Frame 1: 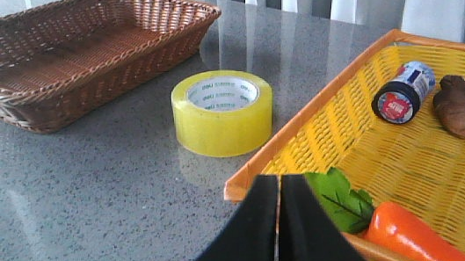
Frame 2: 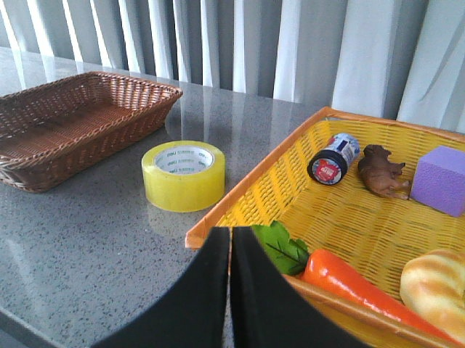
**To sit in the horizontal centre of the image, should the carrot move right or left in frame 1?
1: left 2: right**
1

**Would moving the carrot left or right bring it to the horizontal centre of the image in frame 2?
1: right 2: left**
2

